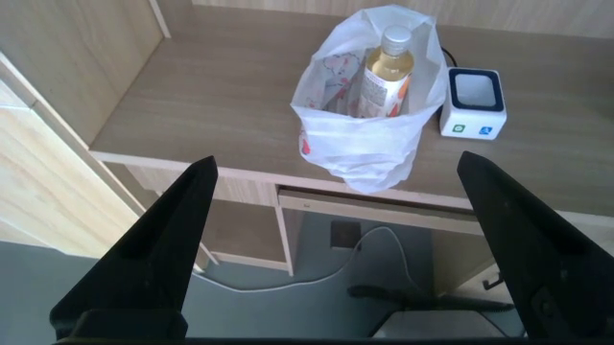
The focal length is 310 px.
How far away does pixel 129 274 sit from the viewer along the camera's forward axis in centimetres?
7.8

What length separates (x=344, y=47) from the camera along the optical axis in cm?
60.9

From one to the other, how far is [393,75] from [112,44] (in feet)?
1.624

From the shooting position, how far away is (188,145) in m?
0.549

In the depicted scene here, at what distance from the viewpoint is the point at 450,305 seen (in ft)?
3.537

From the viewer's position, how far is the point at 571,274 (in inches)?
2.97

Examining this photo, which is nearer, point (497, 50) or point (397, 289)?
point (497, 50)

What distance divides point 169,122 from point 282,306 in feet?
2.467

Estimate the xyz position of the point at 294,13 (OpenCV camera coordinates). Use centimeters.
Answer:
(-3.2, -40.6, 77.4)

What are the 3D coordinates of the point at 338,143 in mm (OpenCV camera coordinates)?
(43, -51, 440)

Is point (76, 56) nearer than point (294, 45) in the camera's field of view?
Yes

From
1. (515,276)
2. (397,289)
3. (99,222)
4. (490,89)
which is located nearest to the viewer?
(515,276)

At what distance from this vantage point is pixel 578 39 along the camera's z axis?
0.726m

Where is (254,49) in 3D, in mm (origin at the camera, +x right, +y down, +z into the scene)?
(-115, -287, 697)

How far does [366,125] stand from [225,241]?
80.4cm

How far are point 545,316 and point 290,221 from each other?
0.782 m

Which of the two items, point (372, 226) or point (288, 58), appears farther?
point (372, 226)

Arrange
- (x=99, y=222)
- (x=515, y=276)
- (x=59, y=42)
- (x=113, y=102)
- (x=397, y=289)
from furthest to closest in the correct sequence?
(x=397, y=289) → (x=99, y=222) → (x=113, y=102) → (x=59, y=42) → (x=515, y=276)

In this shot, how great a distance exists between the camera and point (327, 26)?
74.9 cm

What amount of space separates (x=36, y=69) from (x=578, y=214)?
813 mm

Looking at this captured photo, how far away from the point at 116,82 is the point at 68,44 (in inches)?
4.46

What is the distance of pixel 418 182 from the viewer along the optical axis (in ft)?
1.676

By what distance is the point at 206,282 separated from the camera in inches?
44.54
